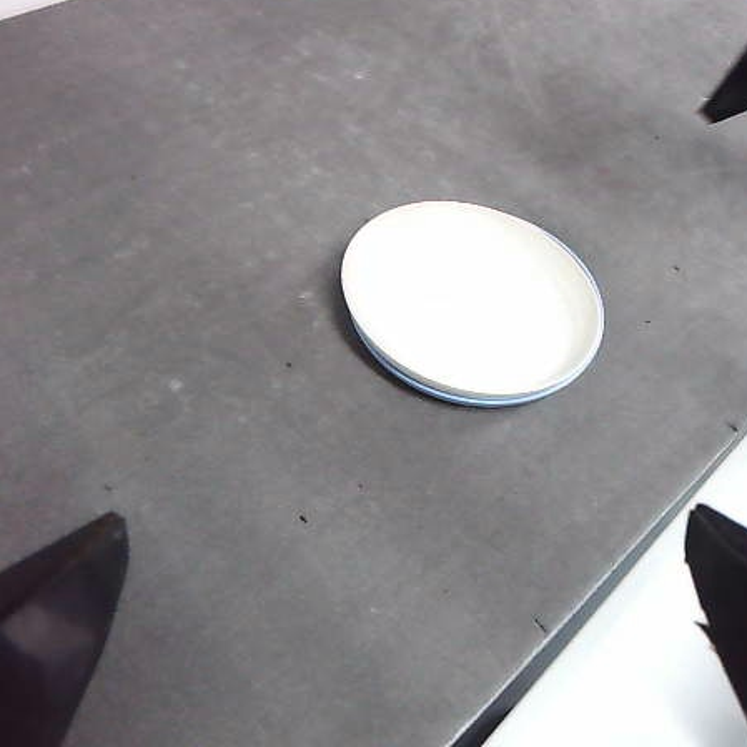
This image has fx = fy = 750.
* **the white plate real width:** 201 mm
